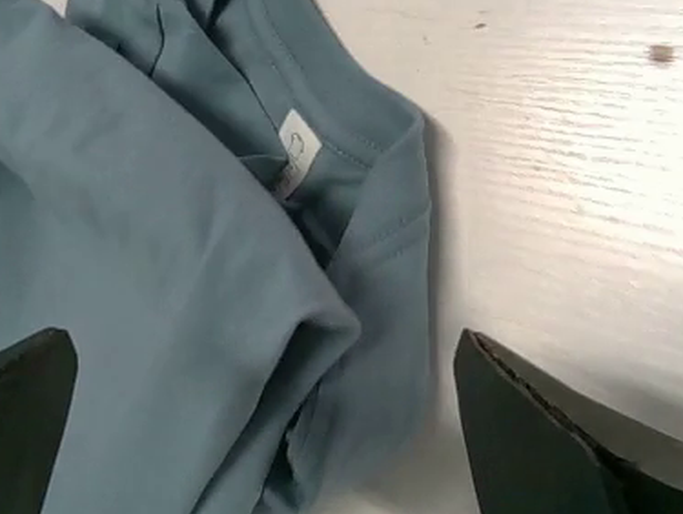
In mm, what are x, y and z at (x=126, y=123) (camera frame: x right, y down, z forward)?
(-75, -47, 246)

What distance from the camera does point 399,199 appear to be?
23.5cm

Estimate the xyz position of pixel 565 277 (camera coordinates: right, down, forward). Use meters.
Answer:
(0.065, 0.006, 0.212)

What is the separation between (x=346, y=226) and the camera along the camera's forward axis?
24.7 centimetres

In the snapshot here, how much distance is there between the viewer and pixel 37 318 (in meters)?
0.288

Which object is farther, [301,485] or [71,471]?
[71,471]

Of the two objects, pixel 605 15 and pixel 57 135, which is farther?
pixel 57 135

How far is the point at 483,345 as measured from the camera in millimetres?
138

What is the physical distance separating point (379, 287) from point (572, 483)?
0.148 metres

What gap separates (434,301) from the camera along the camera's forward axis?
236 millimetres

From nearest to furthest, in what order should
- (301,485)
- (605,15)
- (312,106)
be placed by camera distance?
(605,15)
(301,485)
(312,106)

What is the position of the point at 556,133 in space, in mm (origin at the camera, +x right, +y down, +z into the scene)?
(63, -36, 215)

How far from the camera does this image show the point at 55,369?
5.30 inches

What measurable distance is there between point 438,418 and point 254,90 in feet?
0.461

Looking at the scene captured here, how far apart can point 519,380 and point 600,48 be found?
0.130 m

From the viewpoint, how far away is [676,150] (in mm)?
197

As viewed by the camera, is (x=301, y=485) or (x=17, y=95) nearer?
(x=301, y=485)

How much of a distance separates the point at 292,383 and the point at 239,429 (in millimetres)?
22

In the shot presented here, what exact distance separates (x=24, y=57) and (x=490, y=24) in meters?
0.170

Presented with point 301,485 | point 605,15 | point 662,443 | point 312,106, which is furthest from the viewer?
point 312,106

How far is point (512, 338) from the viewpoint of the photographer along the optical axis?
0.221 m

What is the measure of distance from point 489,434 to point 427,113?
135mm

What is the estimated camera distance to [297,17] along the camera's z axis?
10.50 inches
